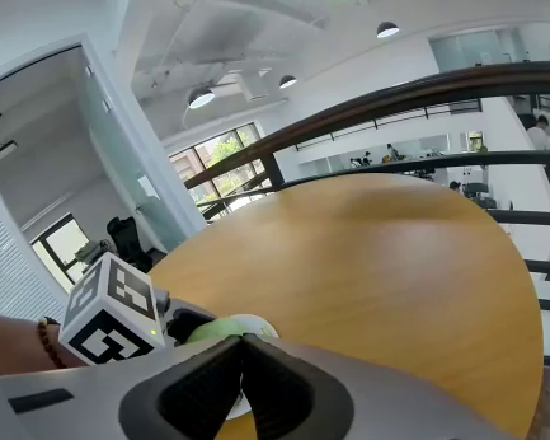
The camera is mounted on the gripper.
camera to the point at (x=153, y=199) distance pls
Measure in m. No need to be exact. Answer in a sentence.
From the lens, the point at (x=153, y=199) is about 1.33 m away.
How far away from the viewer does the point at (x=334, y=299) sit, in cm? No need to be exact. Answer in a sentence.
The range from the camera to the point at (x=334, y=299) is 25 cm.
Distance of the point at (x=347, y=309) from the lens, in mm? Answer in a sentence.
The range from the camera to the point at (x=347, y=309) is 232 mm.
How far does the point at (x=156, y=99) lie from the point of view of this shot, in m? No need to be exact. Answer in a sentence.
From the viewpoint of this photo, the point at (x=156, y=99) is 3.61 m away.
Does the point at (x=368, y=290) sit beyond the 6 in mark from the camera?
yes
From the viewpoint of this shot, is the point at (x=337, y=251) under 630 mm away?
yes
